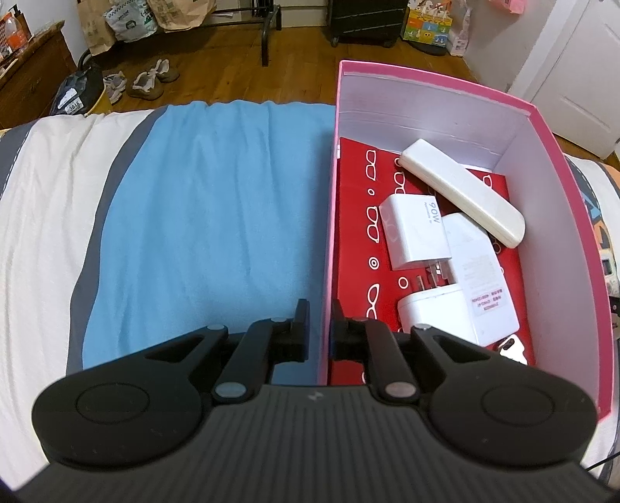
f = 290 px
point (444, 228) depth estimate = 233 mm
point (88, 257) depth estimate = 237 mm
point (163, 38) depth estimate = 1168 mm
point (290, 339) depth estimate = 95 mm
